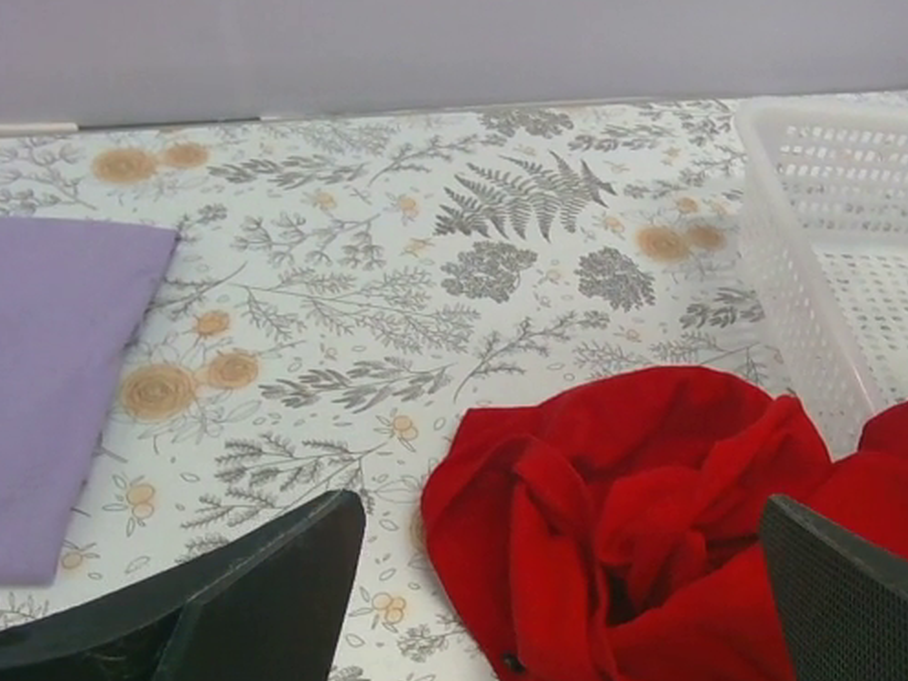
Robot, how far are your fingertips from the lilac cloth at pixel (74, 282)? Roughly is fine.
Around 40 cm
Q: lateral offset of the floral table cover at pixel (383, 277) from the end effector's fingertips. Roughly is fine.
Left 12 cm
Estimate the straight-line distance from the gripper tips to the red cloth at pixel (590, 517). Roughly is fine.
Around 19 cm
